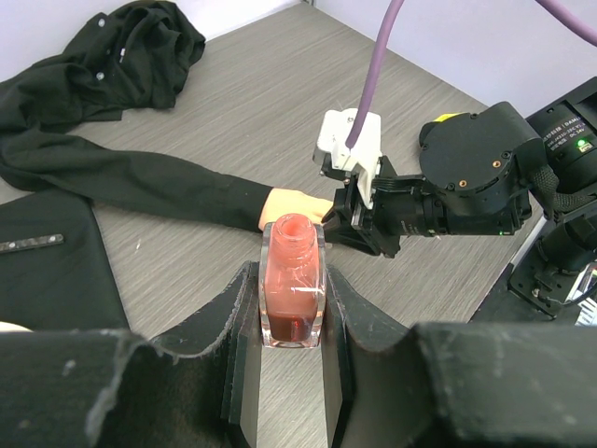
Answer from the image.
The bottle — how wide is it in reality? Tell me briefly. 1.9 cm
Quick one: depth of the bottle? Tell me briefly. Maybe 10.6 cm.
How much does the bottle measure along its longest side? Tell me briefly. around 4.3 cm
Can you estimate how far the bottle @ (293, 251) is from the black sleeve @ (88, 83)? Tell me briefly. Best guess: 61.6 cm.
